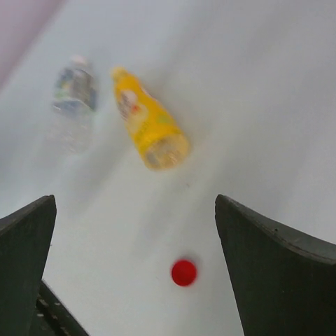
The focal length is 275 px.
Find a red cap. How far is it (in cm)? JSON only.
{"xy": [184, 272], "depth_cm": 34.0}
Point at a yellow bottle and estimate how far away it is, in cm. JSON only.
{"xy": [151, 126], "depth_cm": 36.9}
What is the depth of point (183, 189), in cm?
39.0
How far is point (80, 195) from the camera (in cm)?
46.8
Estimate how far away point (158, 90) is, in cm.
47.7
